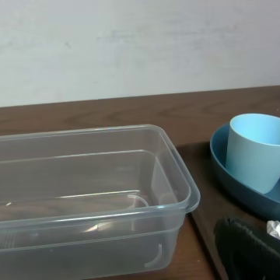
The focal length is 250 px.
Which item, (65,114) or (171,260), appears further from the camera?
(65,114)

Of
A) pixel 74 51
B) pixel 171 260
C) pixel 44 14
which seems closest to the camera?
pixel 171 260

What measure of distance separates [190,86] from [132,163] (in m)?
0.379

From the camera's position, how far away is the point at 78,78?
22.28 inches

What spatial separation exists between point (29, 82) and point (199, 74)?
39.7 cm

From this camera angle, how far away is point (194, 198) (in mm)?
207

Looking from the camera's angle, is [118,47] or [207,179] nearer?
[207,179]

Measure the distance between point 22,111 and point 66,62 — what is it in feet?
0.489

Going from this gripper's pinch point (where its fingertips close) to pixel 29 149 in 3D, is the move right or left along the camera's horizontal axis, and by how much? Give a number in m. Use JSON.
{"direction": "left", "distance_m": 0.114}

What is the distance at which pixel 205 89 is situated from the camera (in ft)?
2.138

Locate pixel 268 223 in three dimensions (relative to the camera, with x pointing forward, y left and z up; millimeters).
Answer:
(284, -132, -86)

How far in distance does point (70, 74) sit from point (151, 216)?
44.6 cm

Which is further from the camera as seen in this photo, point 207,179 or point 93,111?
point 93,111

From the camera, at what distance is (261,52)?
63.2 cm

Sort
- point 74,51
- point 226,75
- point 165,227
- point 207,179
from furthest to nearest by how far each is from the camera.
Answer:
point 226,75 > point 74,51 > point 207,179 > point 165,227

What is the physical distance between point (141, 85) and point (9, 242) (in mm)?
484

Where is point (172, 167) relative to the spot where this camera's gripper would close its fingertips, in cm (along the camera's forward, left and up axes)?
(16.3, -4.7, 0.8)

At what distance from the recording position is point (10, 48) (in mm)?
499

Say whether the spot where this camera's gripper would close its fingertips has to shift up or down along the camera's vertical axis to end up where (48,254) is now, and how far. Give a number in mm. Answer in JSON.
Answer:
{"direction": "down", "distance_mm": 66}

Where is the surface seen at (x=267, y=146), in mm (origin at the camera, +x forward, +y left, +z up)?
(291, -133, -7)

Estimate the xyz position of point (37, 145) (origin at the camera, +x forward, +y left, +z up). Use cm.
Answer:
(28.1, 12.0, -0.7)

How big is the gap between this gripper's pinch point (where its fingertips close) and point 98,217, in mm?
99

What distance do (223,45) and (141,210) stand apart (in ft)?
1.703

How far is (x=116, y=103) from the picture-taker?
23.16 inches

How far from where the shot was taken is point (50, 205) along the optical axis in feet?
1.030

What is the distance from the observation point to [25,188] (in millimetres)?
308

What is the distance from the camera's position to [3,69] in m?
0.516
